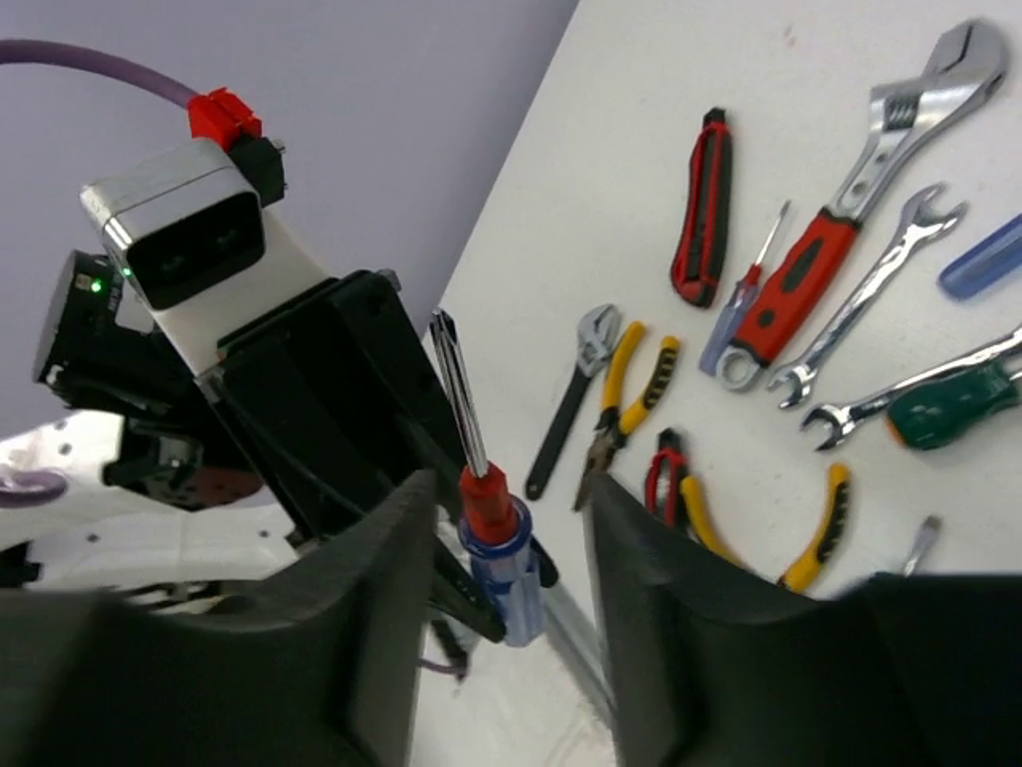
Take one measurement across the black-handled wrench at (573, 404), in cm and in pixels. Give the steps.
Real size ≈ 16.7 cm
Endpoints: (547, 483), (607, 304)
Size in the image = √((607 - 547)² + (483 - 304)²) = 189 px
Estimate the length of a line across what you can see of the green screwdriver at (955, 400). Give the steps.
Real size ≈ 2.7 cm
Endpoints: (945, 379), (969, 427)
Size in the image = √((969 - 945)² + (427 - 379)²) = 54 px
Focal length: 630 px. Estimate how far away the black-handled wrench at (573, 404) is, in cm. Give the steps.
Distance = focal length × real size / size in the image = 630 × 16.7 / 189 = 55.7 cm
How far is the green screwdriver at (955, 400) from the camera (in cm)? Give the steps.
Distance = focal length × real size / size in the image = 630 × 2.7 / 54 = 31.5 cm
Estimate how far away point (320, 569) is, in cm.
8.8
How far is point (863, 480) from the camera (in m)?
0.365
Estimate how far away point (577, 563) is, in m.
0.522
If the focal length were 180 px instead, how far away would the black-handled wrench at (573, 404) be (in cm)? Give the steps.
Distance = focal length × real size / size in the image = 180 × 16.7 / 189 = 15.9 cm
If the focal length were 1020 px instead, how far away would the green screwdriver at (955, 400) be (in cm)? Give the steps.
Distance = focal length × real size / size in the image = 1020 × 2.7 / 54 = 51.0 cm
